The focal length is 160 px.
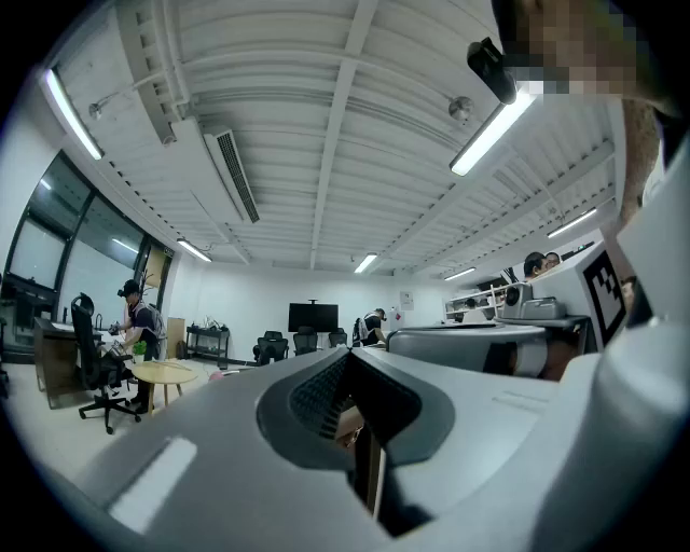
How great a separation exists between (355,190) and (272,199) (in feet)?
3.81

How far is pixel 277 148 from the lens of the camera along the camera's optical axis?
4.741ft

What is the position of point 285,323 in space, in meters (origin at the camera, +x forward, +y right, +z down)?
(3.472, -1.456, 1.420)

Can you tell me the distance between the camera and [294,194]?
2037mm

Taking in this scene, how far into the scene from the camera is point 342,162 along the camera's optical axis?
66.49 inches

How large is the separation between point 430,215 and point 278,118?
2.40m

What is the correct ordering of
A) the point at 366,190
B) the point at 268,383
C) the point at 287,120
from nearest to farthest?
the point at 268,383
the point at 287,120
the point at 366,190

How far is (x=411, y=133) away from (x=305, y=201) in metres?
1.55

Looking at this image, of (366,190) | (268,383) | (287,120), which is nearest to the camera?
(268,383)

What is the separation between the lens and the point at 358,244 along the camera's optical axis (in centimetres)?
319.7

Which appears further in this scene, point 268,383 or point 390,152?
point 390,152

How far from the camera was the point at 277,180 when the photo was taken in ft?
5.96

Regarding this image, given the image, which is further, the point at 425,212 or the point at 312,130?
the point at 425,212

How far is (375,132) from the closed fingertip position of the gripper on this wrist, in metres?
1.89

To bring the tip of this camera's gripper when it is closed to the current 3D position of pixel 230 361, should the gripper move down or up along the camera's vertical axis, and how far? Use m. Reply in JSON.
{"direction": "down", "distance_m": 2.095}

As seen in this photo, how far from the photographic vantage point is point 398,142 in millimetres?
1470

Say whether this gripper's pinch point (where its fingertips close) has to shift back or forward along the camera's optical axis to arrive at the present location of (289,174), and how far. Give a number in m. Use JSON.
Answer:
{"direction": "forward", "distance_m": 1.643}

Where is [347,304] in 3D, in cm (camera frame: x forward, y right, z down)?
(406.6, -1.7, 107.6)

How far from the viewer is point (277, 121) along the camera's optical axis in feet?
3.90

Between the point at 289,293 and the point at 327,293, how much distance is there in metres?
0.93

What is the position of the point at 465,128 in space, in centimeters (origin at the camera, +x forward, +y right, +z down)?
(120.0, 123.8, -141.9)

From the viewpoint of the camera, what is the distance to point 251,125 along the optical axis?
117.0 cm

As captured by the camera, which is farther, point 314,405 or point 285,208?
point 285,208

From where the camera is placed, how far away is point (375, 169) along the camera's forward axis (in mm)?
1785

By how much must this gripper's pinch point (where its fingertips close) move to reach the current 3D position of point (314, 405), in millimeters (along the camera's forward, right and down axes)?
(-42, -26, 22)

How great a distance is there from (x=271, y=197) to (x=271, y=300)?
2.46 metres

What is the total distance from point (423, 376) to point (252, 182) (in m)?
2.39
